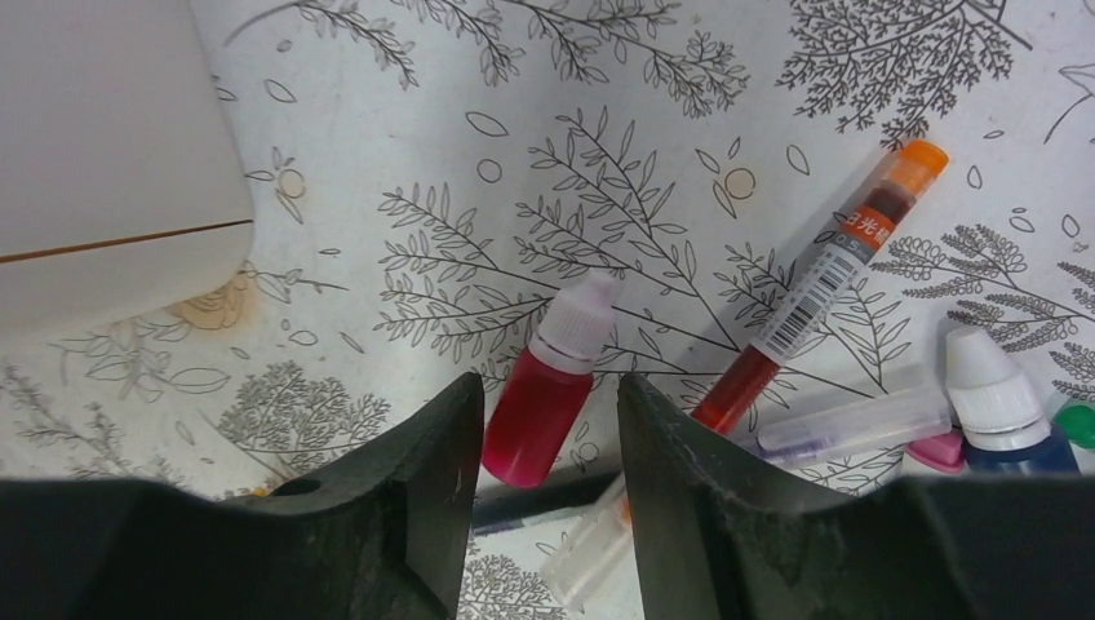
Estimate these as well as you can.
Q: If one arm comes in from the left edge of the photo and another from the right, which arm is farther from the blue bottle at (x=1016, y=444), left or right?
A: left
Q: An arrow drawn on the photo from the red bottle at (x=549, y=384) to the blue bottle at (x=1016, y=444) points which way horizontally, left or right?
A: right
